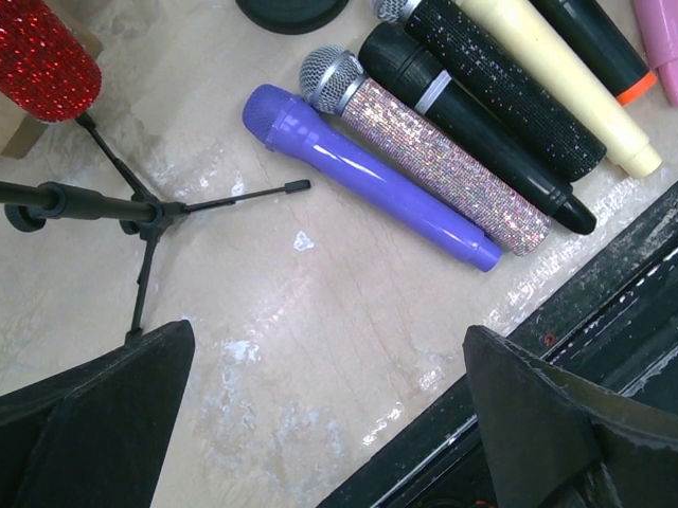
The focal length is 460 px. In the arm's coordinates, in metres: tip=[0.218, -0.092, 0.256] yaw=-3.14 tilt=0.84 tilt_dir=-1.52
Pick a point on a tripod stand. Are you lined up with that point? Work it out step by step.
Tripod stand: at (55, 200)
Where the gripper would land if lowered straight down: (355, 283)
Gap right in the picture ≈ -0.156 m
Gap up in the picture ≈ 0.052 m
Picture right, in the arm's axes = (cos(yaw), sin(yaw)) = (cos(-3.14), sin(-3.14)) = (-1.000, -0.002)
Picture up, in the arm's axes = (-sin(yaw), cos(yaw)) = (0.002, -1.000)
Move = gap right × picture right + gap up × picture up = -0.156 × (-1.000, -0.002) + 0.052 × (0.002, -1.000) = (0.156, -0.052) m
New position = tip + move = (0.218, -0.092) + (0.156, -0.052) = (0.374, -0.144) m
Length of the move = √(0.156² + (-0.052)²) = 0.164 m
Lined up (within 0.02 m)? 0.164 ≥ 0.02, so no
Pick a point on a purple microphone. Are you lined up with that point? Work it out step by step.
Purple microphone: at (283, 122)
Where the gripper would land if lowered straight down: (355, 283)
Gap right in the picture ≈ -0.054 m
Gap up in the picture ≈ 0.125 m
Picture right, in the arm's axes = (cos(yaw), sin(yaw)) = (cos(-3.14), sin(-3.14)) = (-1.000, -0.002)
Picture up, in the arm's axes = (-sin(yaw), cos(yaw)) = (0.002, -1.000)
Move = gap right × picture right + gap up × picture up = -0.054 × (-1.000, -0.002) + 0.125 × (0.002, -1.000) = (0.054, -0.125) m
New position = tip + move = (0.218, -0.092) + (0.054, -0.125) = (0.272, -0.217) m
Length of the move = √(0.054² + (-0.125)²) = 0.136 m
Lined up (within 0.02 m)? 0.136 ≥ 0.02, so no
